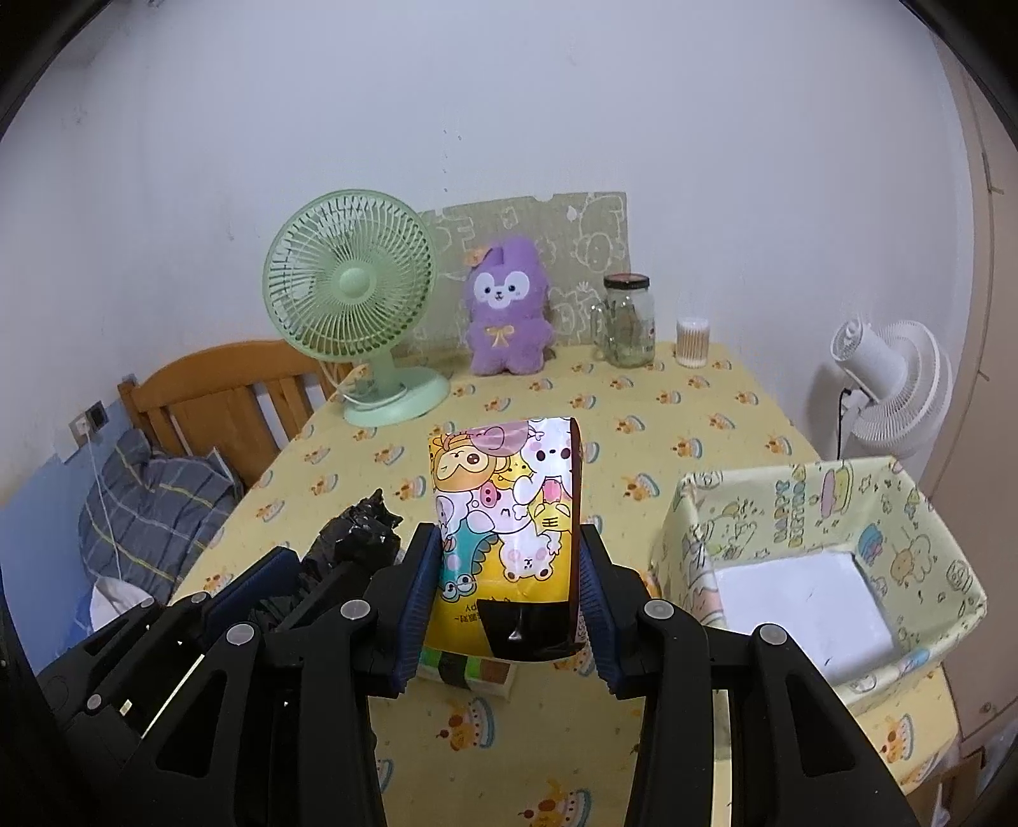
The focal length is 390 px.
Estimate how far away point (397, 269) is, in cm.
42.1
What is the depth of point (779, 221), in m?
0.504
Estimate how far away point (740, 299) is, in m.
0.600
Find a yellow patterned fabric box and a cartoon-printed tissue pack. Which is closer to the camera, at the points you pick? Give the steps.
Yellow patterned fabric box: at (821, 509), depth ≈ 20.6 cm
Cartoon-printed tissue pack: at (506, 522), depth ≈ 10.9 cm
Depths: 10.9 < 20.6
Closer: cartoon-printed tissue pack
